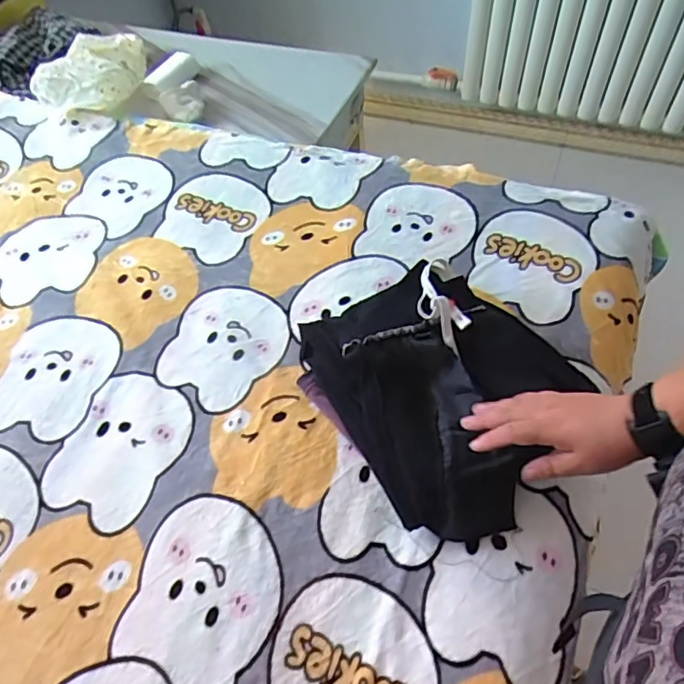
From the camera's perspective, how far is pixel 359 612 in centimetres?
61.2

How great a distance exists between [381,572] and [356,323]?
30.7 centimetres

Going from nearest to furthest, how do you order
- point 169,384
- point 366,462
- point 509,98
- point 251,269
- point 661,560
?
point 661,560
point 366,462
point 169,384
point 251,269
point 509,98

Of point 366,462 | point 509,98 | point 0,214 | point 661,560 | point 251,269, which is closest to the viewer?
point 661,560

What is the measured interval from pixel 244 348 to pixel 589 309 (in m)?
0.52

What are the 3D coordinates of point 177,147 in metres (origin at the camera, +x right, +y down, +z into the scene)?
(-0.325, -0.382, 1.103)

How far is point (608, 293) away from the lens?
84.9 cm

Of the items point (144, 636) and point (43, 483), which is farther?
point (43, 483)

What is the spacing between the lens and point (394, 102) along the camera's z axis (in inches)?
88.35

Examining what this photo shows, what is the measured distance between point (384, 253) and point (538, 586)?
0.53 meters

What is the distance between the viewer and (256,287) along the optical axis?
907mm

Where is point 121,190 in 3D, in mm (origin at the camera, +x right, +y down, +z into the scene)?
(-417, -287, 1056)

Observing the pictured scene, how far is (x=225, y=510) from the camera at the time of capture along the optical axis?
68.2 centimetres

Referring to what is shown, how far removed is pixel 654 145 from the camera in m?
2.09

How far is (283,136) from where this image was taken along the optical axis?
1185mm

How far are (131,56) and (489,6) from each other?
1.42 metres

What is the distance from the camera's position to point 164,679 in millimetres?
575

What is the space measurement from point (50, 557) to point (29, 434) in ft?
0.62

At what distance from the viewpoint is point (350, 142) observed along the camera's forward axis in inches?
56.24

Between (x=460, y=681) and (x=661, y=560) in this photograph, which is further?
(x=460, y=681)

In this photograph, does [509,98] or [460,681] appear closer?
[460,681]

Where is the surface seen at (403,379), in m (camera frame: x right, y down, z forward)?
(0.076, 0.046, 0.688)

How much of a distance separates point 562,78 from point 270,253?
5.533ft
